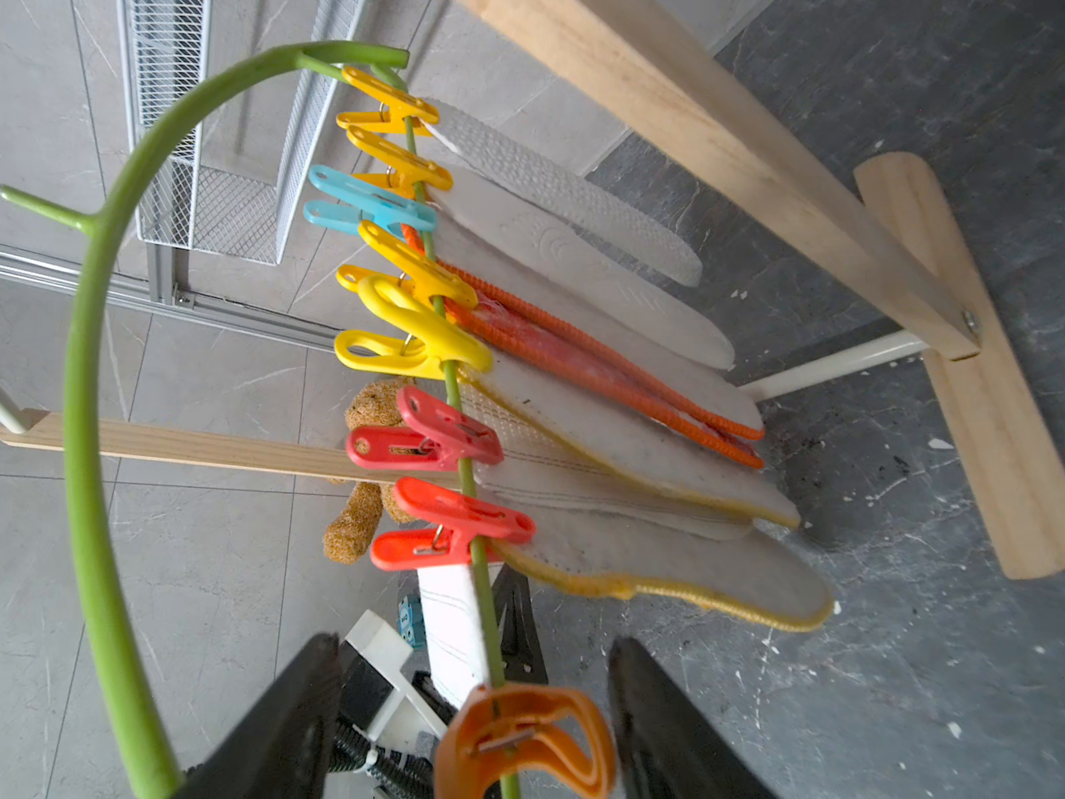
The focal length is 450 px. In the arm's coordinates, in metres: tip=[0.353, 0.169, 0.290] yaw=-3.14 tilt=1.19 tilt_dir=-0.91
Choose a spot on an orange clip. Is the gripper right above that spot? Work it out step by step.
Orange clip: pixel (499, 742)
Spot straight below the gripper: (921, 615)
Gap right in the image: about 0.001 m
Gap up in the image: about -0.015 m
Image right, in the arm's axes = (cos(yaw), sin(yaw)) = (cos(-3.14), sin(-3.14)) = (-1.000, -0.002)
Image up, in the arm's axes = (-sin(yaw), cos(yaw)) = (0.002, -1.000)
Move = gap right * image right + gap up * image up = 0.001 * (-1.000, -0.002) + (-0.015) * (0.002, -1.000) = (-0.001, 0.015) m
Goal = tip + move = (0.353, 0.169) + (-0.001, 0.015) = (0.352, 0.184) m
Length of the move = sqrt((-0.001)^2 + 0.015^2) = 0.015 m
Lined up (within 0.02 m)? 0.015 < 0.02, so yes
